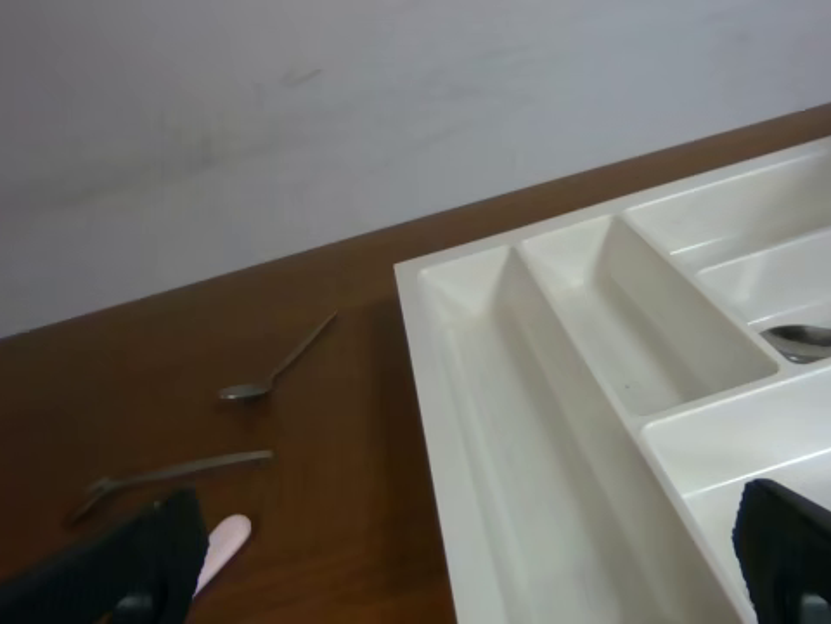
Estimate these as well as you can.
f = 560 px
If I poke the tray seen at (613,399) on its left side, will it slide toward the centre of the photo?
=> no
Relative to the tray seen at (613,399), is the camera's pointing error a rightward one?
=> no
